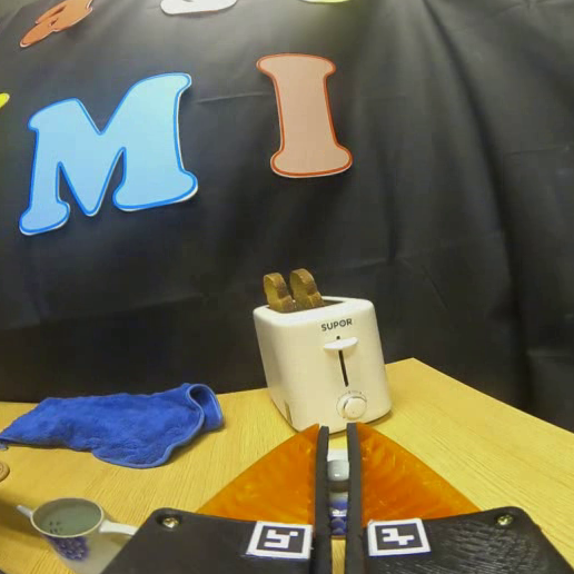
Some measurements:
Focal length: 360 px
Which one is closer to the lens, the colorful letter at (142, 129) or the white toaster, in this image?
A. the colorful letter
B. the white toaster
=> B. the white toaster
